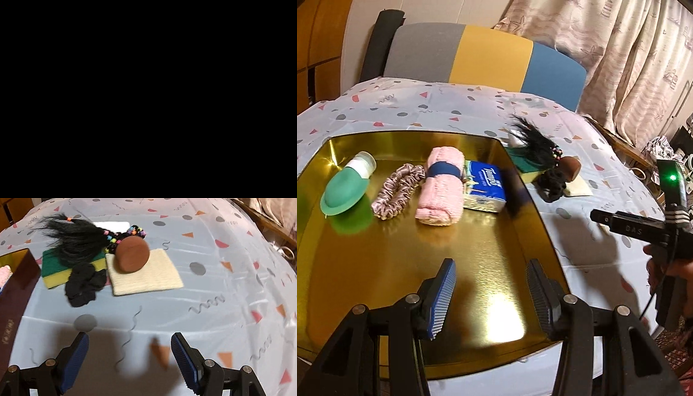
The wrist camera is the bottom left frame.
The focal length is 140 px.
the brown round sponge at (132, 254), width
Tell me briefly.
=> 1.9 in, roughly.
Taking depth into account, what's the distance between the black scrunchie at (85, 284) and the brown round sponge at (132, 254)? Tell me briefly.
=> Straight line: 2.8 in.
